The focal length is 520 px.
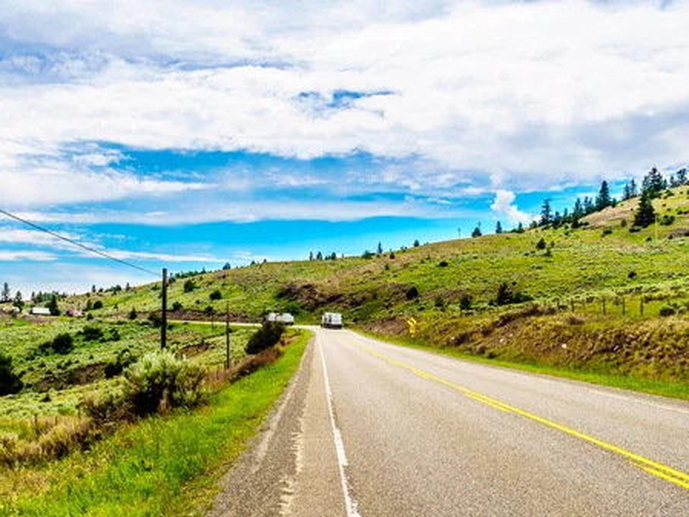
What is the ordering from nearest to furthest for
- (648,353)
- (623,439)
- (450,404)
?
1. (623,439)
2. (450,404)
3. (648,353)

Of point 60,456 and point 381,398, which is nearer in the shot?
point 60,456

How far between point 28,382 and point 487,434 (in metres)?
66.9

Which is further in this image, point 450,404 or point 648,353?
point 648,353

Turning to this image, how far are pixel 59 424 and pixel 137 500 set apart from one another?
1133cm

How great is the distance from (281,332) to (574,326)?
3092cm

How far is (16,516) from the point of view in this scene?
23.0 ft

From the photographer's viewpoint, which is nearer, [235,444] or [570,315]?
[235,444]

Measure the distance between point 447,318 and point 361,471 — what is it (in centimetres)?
4517

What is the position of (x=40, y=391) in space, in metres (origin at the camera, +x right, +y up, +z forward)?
(-31.99, -14.09, 52.83)

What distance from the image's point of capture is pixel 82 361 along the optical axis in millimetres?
65769

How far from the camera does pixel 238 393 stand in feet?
58.5

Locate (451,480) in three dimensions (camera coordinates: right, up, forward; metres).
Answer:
(1.45, -3.04, 7.23)

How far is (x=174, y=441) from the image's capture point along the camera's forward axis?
1029 centimetres

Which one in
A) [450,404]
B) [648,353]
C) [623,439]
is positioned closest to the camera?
[623,439]

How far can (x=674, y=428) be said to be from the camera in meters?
10.5

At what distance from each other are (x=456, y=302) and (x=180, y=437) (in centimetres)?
6509

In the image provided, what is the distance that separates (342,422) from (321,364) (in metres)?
16.2

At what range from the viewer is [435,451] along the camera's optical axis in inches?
350

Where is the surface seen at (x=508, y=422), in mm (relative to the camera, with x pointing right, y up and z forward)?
(3454, -3484, 11296)

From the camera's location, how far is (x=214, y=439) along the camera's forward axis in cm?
1047

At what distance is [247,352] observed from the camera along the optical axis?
144 feet

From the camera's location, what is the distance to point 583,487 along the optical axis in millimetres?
6859
